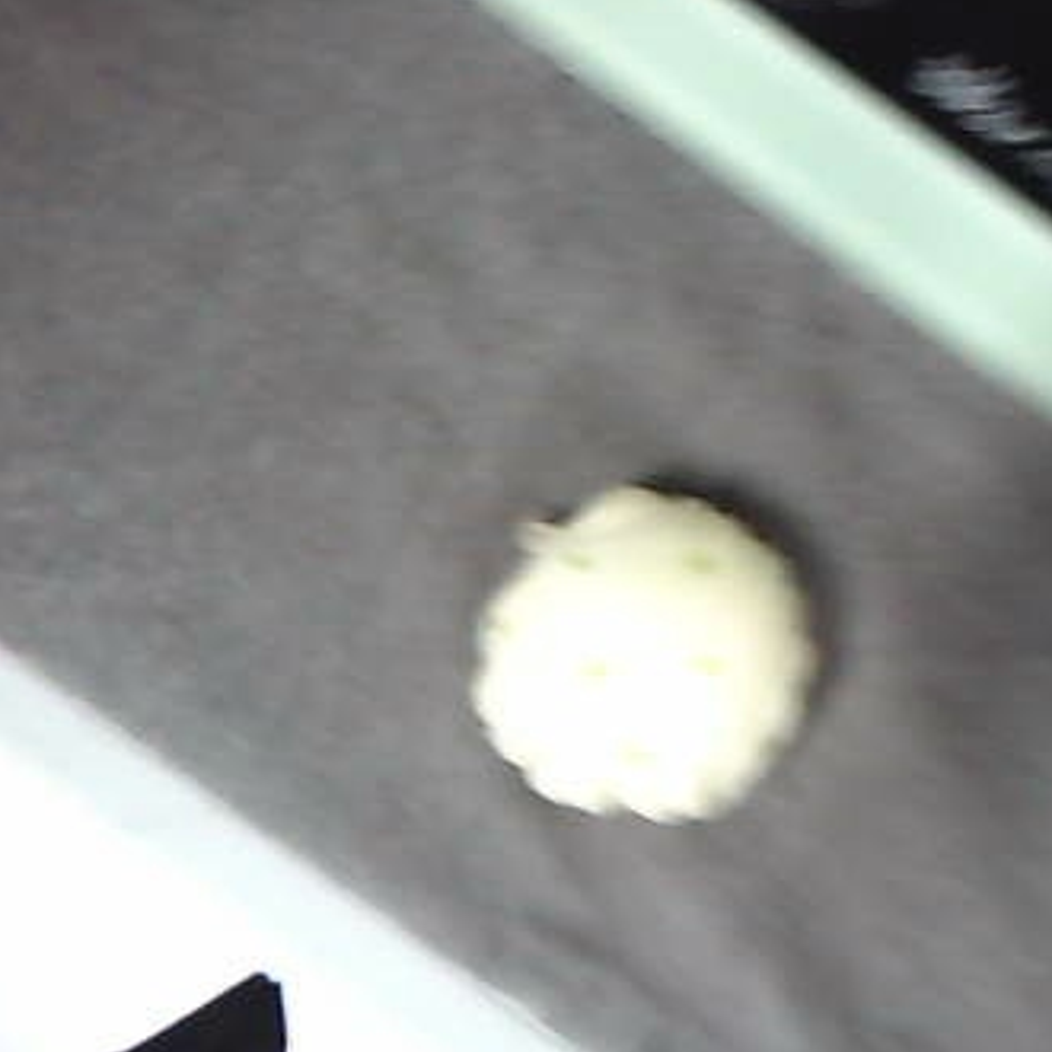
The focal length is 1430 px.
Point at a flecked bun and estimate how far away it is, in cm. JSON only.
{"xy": [642, 651], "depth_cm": 23.2}
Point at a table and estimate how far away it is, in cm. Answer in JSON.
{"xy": [167, 329], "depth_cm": 26.2}
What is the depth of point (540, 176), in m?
0.254
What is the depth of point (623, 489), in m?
0.257
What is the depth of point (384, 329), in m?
0.259
